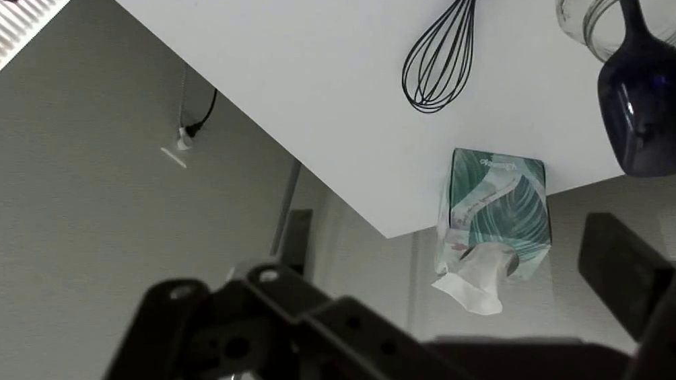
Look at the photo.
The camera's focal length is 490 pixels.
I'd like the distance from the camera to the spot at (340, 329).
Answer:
3.6in
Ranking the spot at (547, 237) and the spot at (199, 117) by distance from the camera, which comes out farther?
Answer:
the spot at (199, 117)
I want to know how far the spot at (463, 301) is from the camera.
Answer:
21.8in
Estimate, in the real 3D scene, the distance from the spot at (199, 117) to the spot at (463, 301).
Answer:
30.7in
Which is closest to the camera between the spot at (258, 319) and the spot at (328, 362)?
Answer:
the spot at (328, 362)
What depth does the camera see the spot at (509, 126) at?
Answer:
23.7in
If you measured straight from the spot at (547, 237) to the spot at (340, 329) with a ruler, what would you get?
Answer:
20.7in
